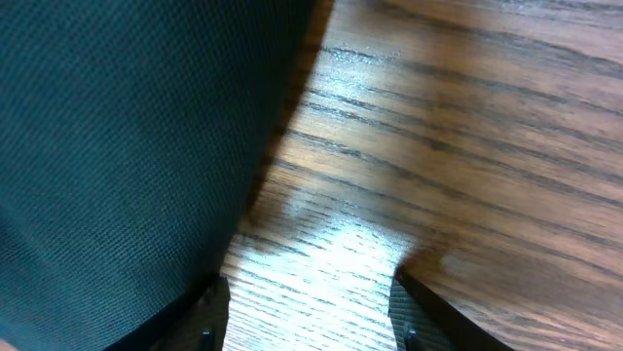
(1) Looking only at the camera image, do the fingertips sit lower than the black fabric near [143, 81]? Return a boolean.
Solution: True
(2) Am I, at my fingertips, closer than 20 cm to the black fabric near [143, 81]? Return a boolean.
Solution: True
